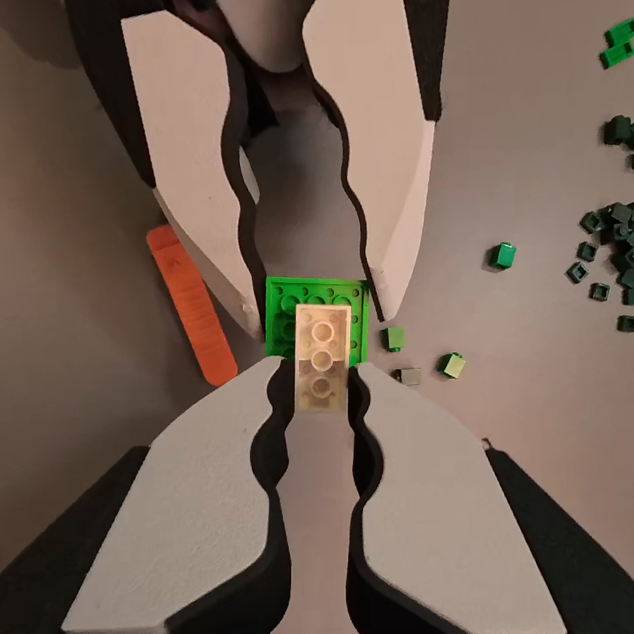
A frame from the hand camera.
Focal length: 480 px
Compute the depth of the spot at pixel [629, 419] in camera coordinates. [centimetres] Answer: 24.5
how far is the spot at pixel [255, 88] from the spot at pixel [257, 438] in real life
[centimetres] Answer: 13.7
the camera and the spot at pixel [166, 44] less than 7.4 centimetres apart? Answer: no
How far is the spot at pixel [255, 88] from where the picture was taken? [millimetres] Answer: 185
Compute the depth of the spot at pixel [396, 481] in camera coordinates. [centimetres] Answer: 8.2
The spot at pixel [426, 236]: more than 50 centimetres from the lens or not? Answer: no
